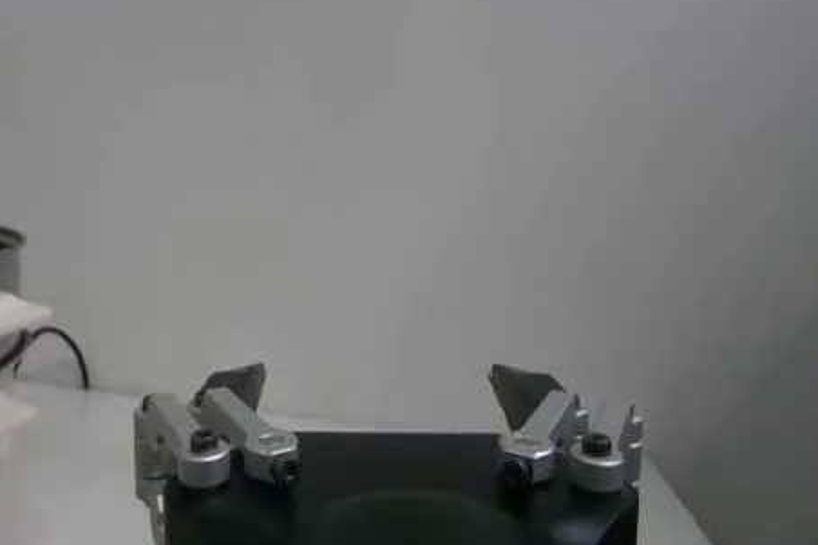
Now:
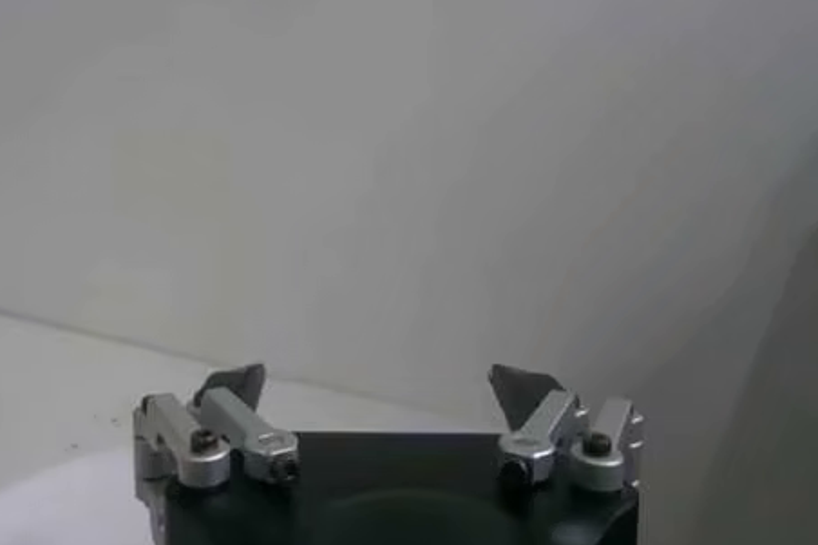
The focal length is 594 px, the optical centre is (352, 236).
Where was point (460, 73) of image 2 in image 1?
[525, 127]
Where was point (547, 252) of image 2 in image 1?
[634, 279]
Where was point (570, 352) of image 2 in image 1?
[672, 371]
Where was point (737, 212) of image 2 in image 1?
out of view
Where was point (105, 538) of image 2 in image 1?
out of view
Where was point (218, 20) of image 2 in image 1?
[300, 116]
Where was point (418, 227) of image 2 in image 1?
[507, 272]
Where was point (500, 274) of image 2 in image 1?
[591, 306]
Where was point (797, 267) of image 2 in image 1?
out of view
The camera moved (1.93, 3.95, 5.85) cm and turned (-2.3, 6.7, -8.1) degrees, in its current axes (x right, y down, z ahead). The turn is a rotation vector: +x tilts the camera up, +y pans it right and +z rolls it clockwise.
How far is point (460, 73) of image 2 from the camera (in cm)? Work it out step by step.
Same point in image 1: (525, 127)
Lens distortion: small
Without the rotation = (525, 127) rotated by (2.3, -6.7, 8.1) degrees = (468, 126)
Parallax in y = 126 - 73 = 53 px
Pixels from centre = 126 - 236 = -110 px
Depth = (focal length · move down - pixels from centre · move ahead) / parallax = (594 · 3.95 - (-110) · 5.85) / 53 = (2346.3 - (-643.5)) / 53 = 2989.8 / 53 = 56.4 cm
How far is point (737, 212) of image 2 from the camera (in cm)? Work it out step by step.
Same point in image 1: out of view, so can't triangulate
Depth by eye ≈ 57.7 cm
